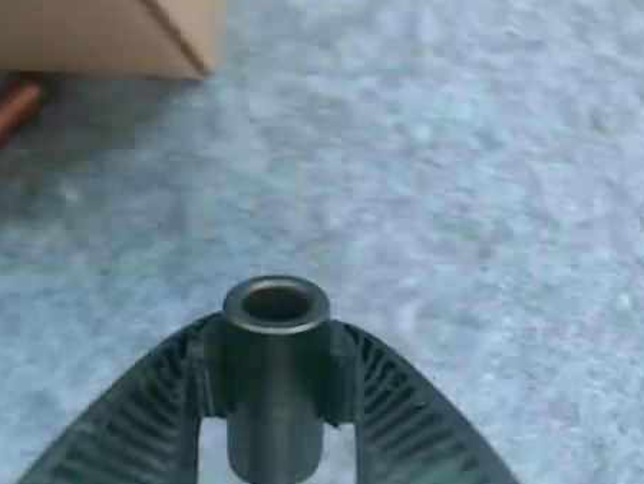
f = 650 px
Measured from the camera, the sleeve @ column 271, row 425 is 4.4 in away.
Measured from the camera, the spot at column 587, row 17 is 6.3 in away.
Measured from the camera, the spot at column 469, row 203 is 6.2 in away.
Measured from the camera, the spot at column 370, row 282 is 6.2 in away.
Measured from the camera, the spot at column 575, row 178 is 6.1 in away.
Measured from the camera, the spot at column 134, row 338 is 6.4 in away.
